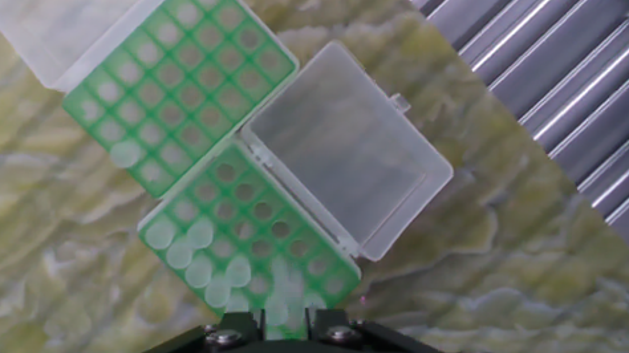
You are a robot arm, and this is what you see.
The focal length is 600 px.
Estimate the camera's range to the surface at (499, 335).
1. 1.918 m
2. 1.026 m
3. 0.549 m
3.
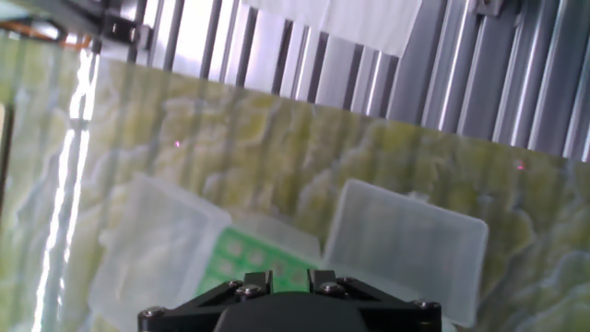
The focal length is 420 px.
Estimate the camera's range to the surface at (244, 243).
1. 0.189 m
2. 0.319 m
2.
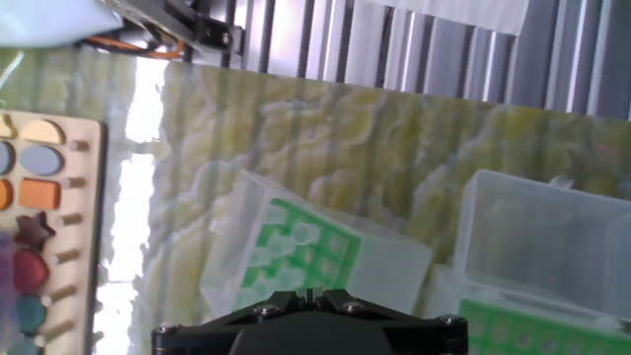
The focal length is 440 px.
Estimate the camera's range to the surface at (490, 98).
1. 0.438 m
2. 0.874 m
1.
